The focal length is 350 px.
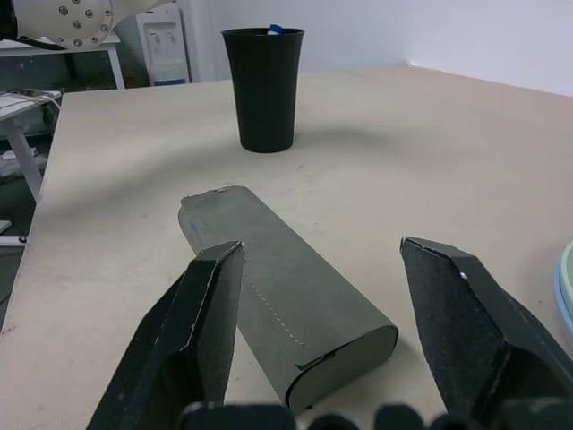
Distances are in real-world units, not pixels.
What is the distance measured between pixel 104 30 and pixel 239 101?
0.133 meters

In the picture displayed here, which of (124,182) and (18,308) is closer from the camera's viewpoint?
(18,308)

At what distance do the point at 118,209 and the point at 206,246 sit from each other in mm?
132

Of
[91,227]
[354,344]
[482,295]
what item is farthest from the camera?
[91,227]

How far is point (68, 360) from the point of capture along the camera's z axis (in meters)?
0.165

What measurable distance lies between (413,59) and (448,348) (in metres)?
0.876

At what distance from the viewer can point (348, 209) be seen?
0.277 m

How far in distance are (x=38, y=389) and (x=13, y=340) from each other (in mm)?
38

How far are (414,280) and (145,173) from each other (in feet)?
0.996

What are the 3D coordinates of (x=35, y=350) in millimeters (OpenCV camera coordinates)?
(-120, 66, 169)

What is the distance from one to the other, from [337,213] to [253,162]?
124 mm

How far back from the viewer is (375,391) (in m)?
0.146

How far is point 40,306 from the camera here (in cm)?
19.4

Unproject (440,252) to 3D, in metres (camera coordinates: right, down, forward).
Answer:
(0.036, 0.008, 0.080)

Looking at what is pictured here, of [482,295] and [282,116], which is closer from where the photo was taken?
[482,295]

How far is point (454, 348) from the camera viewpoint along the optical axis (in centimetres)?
7.2

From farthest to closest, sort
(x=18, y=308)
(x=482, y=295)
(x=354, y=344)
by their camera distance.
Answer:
(x=18, y=308)
(x=354, y=344)
(x=482, y=295)

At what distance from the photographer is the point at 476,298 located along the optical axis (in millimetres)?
66

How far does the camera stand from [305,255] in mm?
185

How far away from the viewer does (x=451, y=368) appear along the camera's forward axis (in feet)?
0.242

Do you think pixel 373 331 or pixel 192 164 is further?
pixel 192 164

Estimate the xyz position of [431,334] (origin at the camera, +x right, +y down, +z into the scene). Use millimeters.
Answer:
(36, 29, 84)

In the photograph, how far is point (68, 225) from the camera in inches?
10.46
